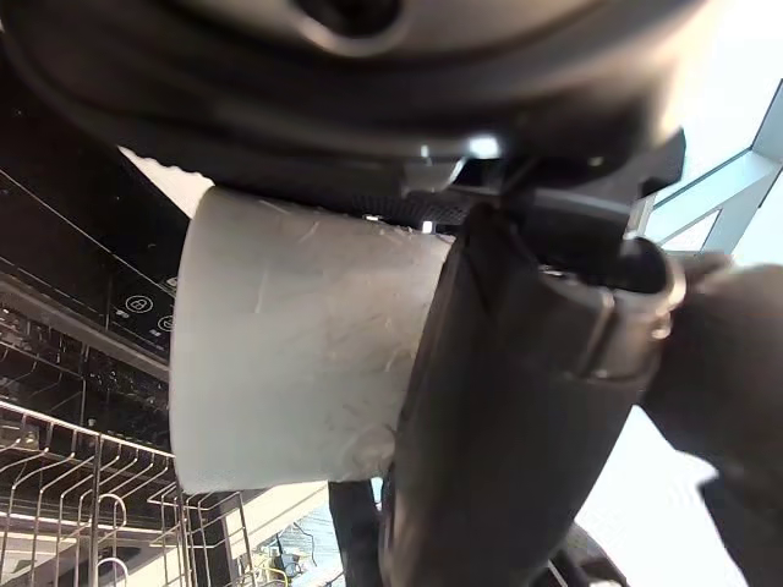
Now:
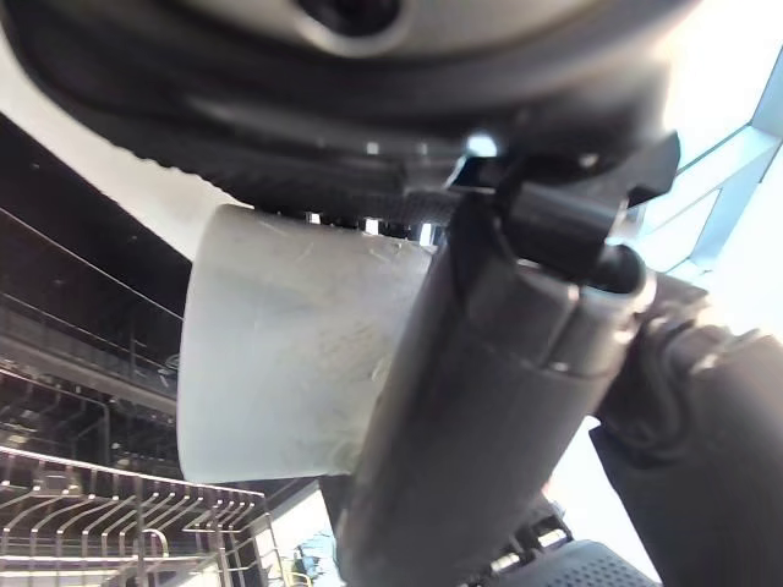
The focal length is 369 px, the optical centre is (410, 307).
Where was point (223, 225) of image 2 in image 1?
moved
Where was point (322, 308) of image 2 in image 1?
moved
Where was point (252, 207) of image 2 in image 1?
on the gripper
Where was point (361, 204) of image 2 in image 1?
on the gripper
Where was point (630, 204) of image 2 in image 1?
on the gripper
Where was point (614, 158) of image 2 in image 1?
on the gripper
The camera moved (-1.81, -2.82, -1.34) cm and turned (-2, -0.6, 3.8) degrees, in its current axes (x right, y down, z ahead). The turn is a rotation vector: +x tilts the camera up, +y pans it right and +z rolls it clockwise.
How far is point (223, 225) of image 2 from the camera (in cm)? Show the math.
Same point in image 1: it moved, so can't triangulate
Depth by eye: about 7.7 cm
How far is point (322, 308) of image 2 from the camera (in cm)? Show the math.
Same point in image 1: it moved, so can't triangulate
Depth by eye: about 7.8 cm
